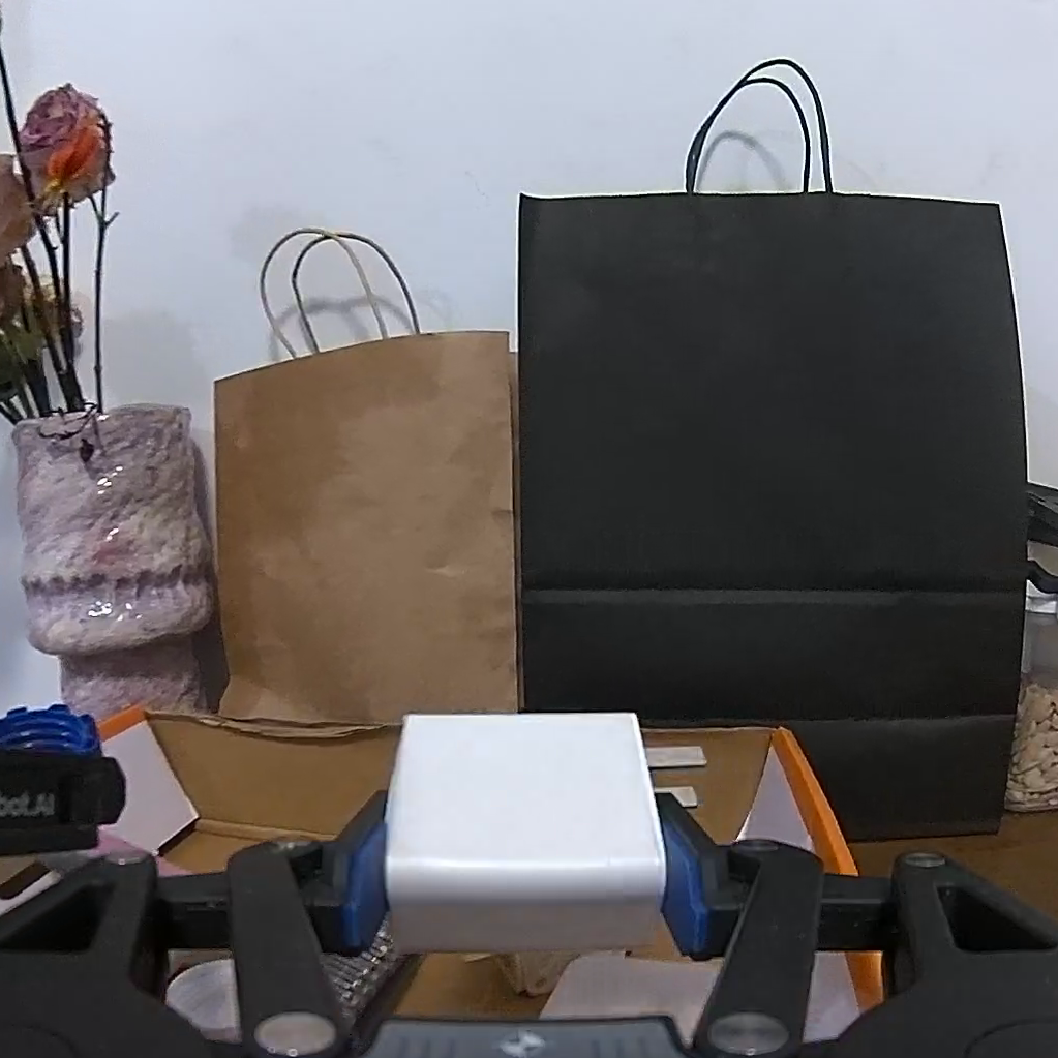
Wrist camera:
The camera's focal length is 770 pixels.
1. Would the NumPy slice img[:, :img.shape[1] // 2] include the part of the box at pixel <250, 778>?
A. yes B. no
A
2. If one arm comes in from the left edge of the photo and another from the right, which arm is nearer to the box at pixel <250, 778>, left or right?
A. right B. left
B
